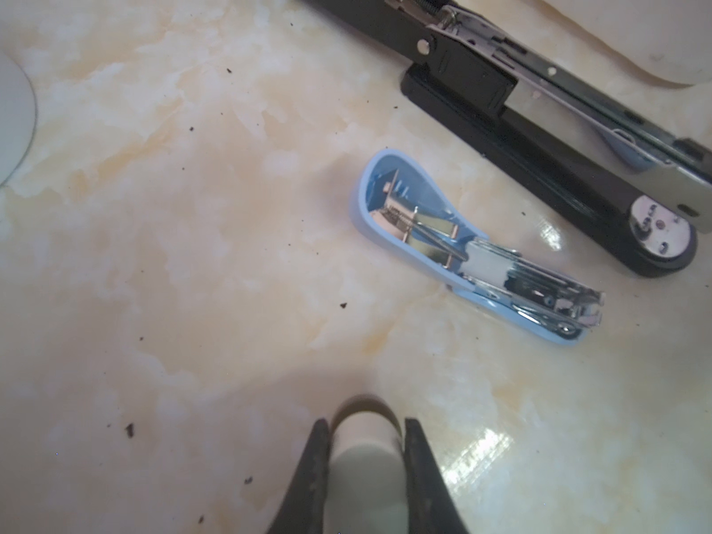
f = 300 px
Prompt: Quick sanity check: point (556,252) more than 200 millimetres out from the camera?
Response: no

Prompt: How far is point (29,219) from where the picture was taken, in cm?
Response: 12.9 centimetres

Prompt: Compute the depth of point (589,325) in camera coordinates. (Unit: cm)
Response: 11.9 centimetres

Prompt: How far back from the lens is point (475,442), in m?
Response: 0.116 metres

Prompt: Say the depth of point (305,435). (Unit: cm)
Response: 11.5 centimetres

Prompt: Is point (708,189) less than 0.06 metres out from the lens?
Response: no

